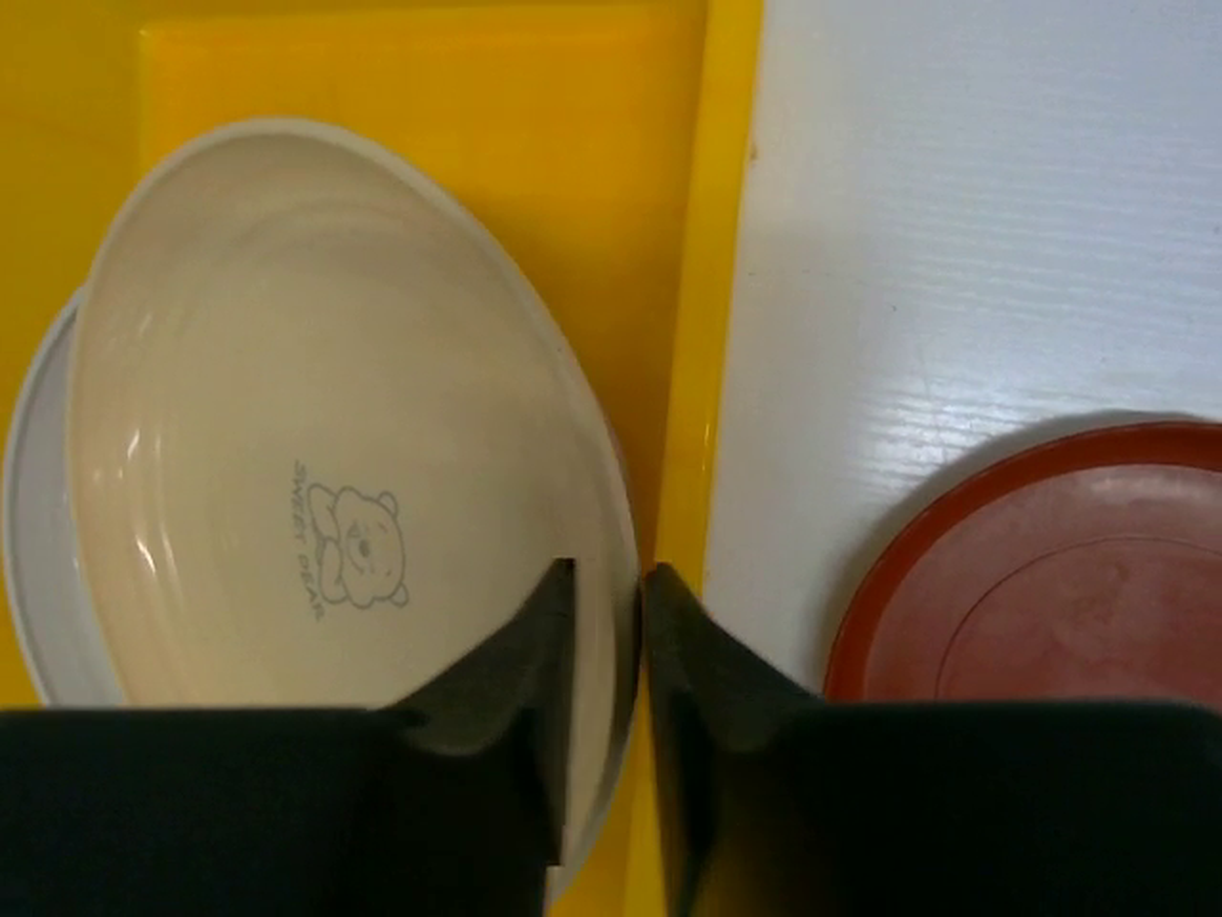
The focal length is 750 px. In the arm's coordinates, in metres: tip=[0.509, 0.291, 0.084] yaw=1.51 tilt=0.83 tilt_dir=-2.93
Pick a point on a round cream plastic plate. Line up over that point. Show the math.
Round cream plastic plate: at (323, 478)
Going straight down, the gripper lands at: (654, 546)
Error right in the picture ≈ -0.090 m
Error up in the picture ≈ 0.016 m
Picture right, in the arm's axes = (cos(yaw), sin(yaw)) = (cos(1.51), sin(1.51)) = (0.061, 0.998)
Picture up, in the arm's axes = (-sin(yaw), cos(yaw)) = (-0.998, 0.061)
Move = error right × picture right + error up × picture up = -0.090 × (0.061, 0.998) + 0.016 × (-0.998, 0.061) = (-0.021, -0.089) m
New position = tip + move = (0.509, 0.291) + (-0.021, -0.089) = (0.488, 0.202) m
Distance to move = √((-0.021)² + (-0.089)²) = 0.091 m
Lined up before moving (within 0.02 m)? 0.091 ≥ 0.02, so no
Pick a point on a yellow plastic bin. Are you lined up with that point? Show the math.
Yellow plastic bin: at (730, 230)
Going straight down, the gripper lands at: (654, 546)
Error right in the picture ≈ 0.019 m
Error up in the picture ≈ 0.074 m
Picture right, in the arm's axes = (cos(yaw), sin(yaw)) = (cos(1.51), sin(1.51)) = (0.061, 0.998)
Picture up, in the arm's axes = (-sin(yaw), cos(yaw)) = (-0.998, 0.061)
Move = error right × picture right + error up × picture up = 0.019 × (0.061, 0.998) + 0.074 × (-0.998, 0.061) = (-0.073, 0.023) m
New position = tip + move = (0.509, 0.291) + (-0.073, 0.023) = (0.436, 0.314) m
Distance to move = √((-0.073)² + 0.023²) = 0.077 m
Lined up (within 0.02 m)? 0.077 ≥ 0.02, so no
